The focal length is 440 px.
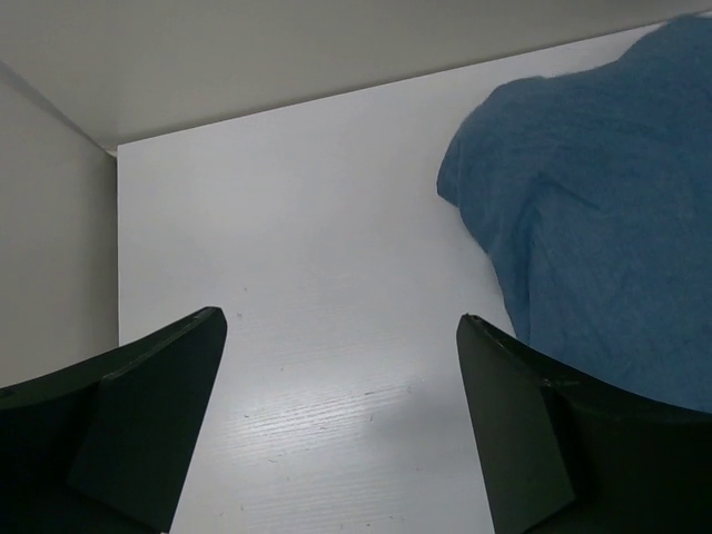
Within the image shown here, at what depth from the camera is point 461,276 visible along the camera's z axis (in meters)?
0.509

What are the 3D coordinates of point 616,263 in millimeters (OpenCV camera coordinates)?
(242, -7, 402)

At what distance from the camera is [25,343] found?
1.424 feet

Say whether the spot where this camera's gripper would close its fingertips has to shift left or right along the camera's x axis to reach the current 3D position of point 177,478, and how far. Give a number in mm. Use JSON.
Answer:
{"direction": "left", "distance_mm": 41}

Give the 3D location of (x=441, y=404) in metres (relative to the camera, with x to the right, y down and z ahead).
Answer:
(0.092, 0.144, 0.471)

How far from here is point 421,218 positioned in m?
0.535

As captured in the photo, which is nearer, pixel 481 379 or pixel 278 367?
pixel 481 379

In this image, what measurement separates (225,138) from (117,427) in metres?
0.573

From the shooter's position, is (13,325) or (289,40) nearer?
(13,325)

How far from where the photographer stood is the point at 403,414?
0.472 m

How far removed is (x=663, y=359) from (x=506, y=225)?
18.1 centimetres

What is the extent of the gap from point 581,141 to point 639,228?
0.099 meters

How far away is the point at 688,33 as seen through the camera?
46.3 cm

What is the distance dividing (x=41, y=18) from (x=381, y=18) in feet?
1.145

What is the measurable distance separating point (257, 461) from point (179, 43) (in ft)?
1.541

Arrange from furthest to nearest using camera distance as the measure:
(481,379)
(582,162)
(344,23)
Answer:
(344,23) > (582,162) > (481,379)

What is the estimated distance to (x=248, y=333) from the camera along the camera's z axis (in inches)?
20.39

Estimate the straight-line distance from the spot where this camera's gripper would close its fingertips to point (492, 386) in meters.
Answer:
0.057

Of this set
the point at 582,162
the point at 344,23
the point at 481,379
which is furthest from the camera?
the point at 344,23

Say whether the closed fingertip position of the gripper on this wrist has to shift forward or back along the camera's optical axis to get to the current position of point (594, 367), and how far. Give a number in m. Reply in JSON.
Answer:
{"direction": "forward", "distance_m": 0.241}

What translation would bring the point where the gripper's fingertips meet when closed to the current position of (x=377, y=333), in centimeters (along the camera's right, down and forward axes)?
(3.1, 5.4, 35.1)

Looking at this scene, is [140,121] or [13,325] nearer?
[13,325]

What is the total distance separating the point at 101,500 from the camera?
0.268 feet

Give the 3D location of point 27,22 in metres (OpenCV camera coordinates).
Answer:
(-0.326, -0.246, 0.429)

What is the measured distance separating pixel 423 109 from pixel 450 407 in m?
0.379

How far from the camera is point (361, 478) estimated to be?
1.503 ft

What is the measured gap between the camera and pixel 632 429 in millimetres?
56
